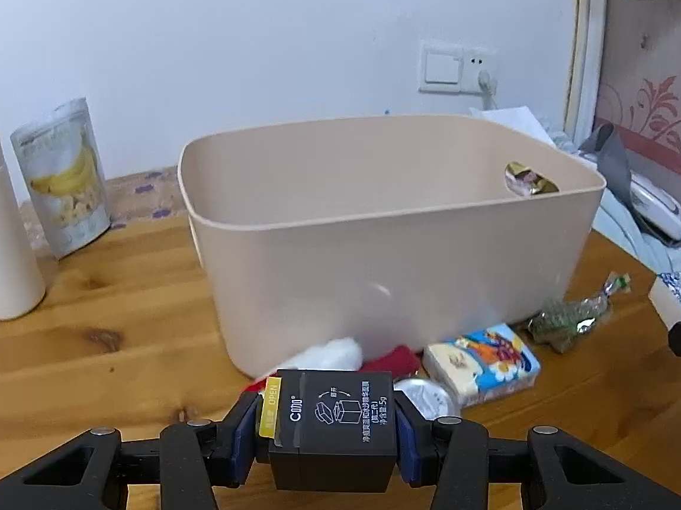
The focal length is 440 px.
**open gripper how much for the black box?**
about 3.9 centimetres

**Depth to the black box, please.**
about 12.2 centimetres

